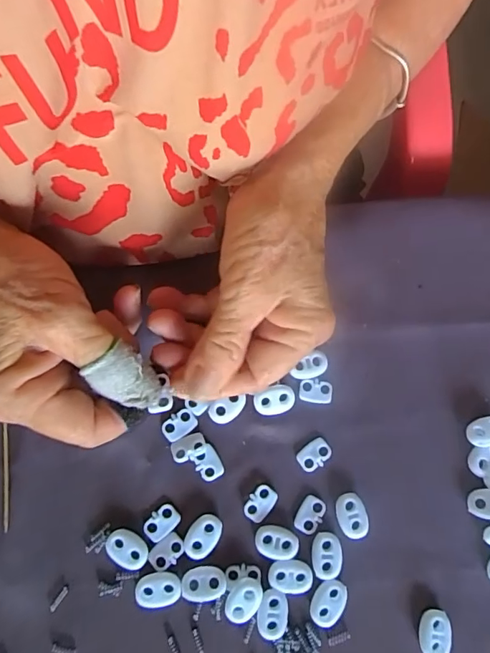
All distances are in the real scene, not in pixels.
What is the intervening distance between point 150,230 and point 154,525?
0.511 feet

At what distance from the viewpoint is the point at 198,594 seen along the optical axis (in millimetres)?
235

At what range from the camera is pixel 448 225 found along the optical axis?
29.1 centimetres

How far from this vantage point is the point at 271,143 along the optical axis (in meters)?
0.211

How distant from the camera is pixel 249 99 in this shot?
0.624ft

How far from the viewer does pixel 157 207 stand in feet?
0.795

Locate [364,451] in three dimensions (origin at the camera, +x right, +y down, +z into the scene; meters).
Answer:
(0.066, 0.069, 0.258)

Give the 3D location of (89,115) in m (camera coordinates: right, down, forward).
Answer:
(-0.068, -0.092, 0.205)

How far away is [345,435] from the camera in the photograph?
0.852 feet

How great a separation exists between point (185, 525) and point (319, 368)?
11.0 cm

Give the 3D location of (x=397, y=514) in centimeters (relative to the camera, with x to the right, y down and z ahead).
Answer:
(8.2, 10.0, 25.0)

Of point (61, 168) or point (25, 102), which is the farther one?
point (61, 168)

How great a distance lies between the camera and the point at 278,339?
0.734 feet

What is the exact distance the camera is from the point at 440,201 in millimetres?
293

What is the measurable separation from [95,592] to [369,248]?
9.53 inches

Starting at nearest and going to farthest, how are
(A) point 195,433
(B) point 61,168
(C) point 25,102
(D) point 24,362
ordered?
(C) point 25,102 → (D) point 24,362 → (B) point 61,168 → (A) point 195,433

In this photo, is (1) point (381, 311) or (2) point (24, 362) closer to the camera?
(2) point (24, 362)

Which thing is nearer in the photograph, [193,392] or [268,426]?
[193,392]

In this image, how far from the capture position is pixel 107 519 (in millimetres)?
245

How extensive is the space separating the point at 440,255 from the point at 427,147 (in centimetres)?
8.7

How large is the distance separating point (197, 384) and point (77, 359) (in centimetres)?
5.4

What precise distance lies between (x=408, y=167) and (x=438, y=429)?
0.180 metres

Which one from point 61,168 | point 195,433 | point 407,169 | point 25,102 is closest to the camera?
point 25,102
